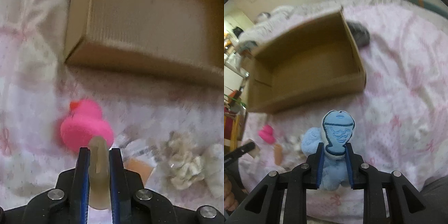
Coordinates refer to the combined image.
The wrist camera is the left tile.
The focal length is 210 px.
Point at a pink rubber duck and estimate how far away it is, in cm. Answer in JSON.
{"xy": [84, 127], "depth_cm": 16.4}
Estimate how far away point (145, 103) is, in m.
0.23
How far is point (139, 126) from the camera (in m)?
0.22
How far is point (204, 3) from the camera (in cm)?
29.9
